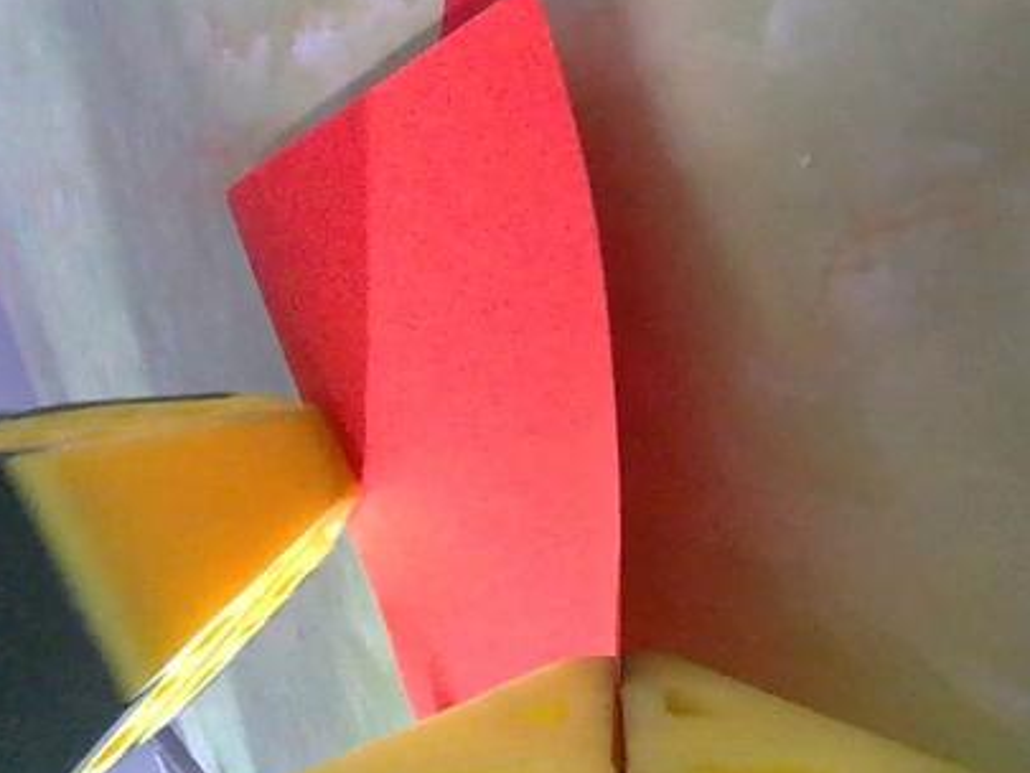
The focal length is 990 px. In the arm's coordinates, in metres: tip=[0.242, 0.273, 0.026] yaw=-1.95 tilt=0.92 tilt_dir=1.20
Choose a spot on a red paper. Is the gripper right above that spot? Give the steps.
Red paper: pixel (423, 247)
Spot straight below the gripper: (727, 630)
Offset right in the picture ≈ -0.045 m
Offset up in the picture ≈ 0.029 m
Picture right, in the arm's axes = (cos(yaw), sin(yaw)) = (cos(-1.95), sin(-1.95)) = (-0.370, -0.929)
Picture up, in the arm's axes = (-sin(yaw), cos(yaw)) = (0.929, -0.370)
Move = offset right * picture right + offset up * picture up = -0.045 * (-0.370, -0.929) + 0.029 * (0.929, -0.370) = (0.044, 0.031) m
New position = tip + move = (0.242, 0.273) + (0.044, 0.031) = (0.286, 0.304) m
Length of the move = sqrt(0.044^2 + 0.031^2) = 0.054 m
Lined up (within 0.02 m)? 0.054 >= 0.02, so no
